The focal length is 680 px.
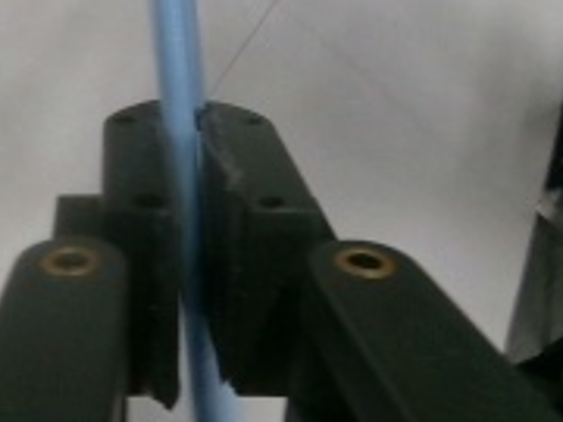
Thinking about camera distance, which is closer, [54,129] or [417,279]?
[417,279]

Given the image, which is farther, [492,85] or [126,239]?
[492,85]

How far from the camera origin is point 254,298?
8.9 centimetres

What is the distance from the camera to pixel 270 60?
0.199 meters

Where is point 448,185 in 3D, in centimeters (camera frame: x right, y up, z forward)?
(4.8, 0.7, 22.0)

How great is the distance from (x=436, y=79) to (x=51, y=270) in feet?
0.610

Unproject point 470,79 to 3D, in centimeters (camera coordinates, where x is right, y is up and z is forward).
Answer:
(6.1, 4.4, 24.7)

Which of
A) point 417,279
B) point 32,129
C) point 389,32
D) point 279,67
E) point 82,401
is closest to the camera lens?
point 82,401

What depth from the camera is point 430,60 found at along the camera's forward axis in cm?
23.9

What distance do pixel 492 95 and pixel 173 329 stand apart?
0.189 m

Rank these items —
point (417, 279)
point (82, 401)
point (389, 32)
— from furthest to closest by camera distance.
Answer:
point (389, 32)
point (417, 279)
point (82, 401)

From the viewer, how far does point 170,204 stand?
89mm

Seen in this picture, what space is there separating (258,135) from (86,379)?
58mm

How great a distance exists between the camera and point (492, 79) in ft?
0.835

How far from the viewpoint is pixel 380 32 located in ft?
0.759

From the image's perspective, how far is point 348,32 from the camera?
22.2 cm

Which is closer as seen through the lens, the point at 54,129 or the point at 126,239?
the point at 126,239

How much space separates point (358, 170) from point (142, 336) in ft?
0.401

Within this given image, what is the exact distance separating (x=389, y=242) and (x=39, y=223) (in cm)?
9.9

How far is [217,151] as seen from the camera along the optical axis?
0.331ft

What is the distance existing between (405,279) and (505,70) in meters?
0.199

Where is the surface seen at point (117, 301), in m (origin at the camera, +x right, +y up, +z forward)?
(-0.018, -0.010, 0.071)

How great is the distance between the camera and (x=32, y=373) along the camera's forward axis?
0.191ft
